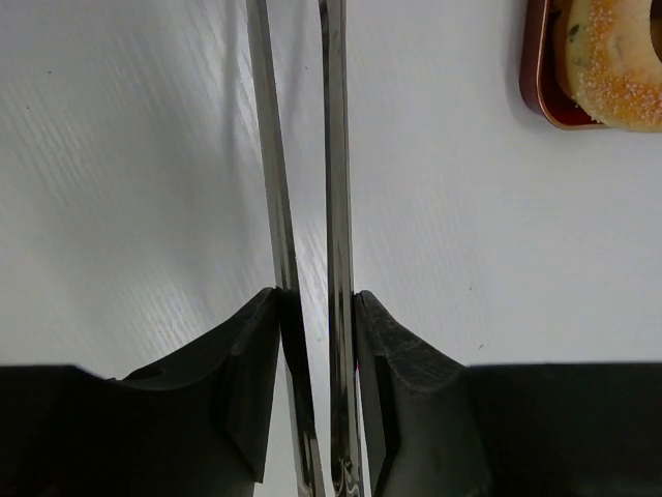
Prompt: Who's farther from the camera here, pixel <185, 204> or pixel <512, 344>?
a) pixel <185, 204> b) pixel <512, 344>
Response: b

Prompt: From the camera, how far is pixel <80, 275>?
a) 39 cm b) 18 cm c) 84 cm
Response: b

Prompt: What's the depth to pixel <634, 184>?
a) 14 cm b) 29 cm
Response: b

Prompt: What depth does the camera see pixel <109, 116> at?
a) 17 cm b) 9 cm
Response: a

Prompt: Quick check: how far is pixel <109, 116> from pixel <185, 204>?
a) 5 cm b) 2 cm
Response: a

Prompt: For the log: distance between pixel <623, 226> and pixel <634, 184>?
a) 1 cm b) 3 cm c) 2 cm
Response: b

